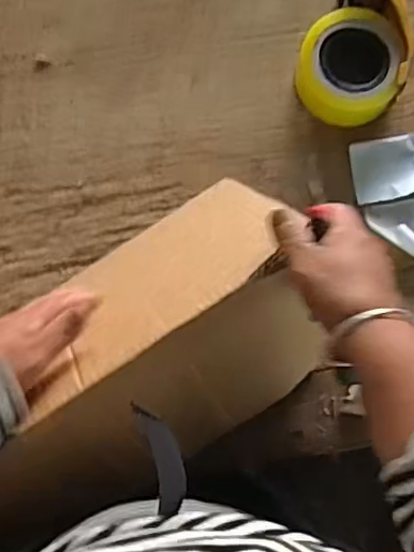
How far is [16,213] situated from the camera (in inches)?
26.76

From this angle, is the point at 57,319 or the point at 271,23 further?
the point at 271,23

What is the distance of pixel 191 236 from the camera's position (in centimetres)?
57.7

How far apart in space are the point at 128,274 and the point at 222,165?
0.18m

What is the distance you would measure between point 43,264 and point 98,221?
0.244ft

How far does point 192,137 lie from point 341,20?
7.52 inches

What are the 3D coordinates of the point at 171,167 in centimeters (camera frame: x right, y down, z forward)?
(-3.9, -11.6, 68.4)

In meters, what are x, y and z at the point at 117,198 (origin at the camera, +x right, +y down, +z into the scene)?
(-0.097, -0.083, 0.683)

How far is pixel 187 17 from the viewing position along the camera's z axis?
0.69 meters

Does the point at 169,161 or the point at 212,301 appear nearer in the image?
the point at 212,301

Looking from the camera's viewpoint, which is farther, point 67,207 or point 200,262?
point 67,207

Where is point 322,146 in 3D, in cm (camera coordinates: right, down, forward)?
(12.2, -13.8, 67.9)

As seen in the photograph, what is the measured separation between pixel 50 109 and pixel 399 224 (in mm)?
394

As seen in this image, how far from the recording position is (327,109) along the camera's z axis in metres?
0.67

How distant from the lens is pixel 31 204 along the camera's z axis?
0.68 m

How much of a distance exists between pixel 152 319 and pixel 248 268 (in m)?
0.09

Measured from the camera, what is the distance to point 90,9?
694 millimetres

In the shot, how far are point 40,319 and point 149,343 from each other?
0.297 ft

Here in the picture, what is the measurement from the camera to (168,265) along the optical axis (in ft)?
1.81

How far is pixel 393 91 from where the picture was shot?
64.6 centimetres

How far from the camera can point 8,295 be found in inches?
26.43
